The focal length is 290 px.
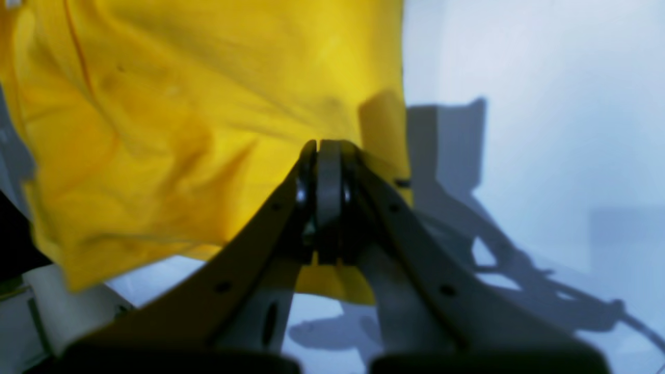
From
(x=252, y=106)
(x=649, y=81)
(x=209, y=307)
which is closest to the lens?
(x=209, y=307)

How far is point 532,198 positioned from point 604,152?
25 mm

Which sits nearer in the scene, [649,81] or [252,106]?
[649,81]

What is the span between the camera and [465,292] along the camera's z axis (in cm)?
5.8

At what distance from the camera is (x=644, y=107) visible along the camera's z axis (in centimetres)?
8.3

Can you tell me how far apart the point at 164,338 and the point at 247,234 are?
3.0 cm

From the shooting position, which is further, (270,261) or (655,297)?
(655,297)

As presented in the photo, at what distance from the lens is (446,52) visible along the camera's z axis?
0.327 feet

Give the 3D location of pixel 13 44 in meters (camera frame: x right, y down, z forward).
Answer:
(-0.229, -0.103, 0.199)

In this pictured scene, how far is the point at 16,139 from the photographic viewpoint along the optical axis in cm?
24.3

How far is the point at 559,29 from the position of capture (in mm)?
85

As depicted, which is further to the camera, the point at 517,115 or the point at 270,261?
the point at 517,115

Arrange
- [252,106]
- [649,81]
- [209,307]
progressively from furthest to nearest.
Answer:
[252,106] > [649,81] > [209,307]

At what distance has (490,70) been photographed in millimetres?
96

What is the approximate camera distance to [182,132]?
172 mm

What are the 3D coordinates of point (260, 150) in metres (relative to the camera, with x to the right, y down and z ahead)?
(-0.042, -0.021, 0.162)

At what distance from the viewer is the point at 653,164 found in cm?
8.7

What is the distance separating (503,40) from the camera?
9.2 cm

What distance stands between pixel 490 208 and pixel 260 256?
90mm

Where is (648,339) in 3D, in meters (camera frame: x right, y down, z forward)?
(0.117, 0.057, 0.103)

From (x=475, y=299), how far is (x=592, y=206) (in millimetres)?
74

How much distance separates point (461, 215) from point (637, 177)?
0.054 m
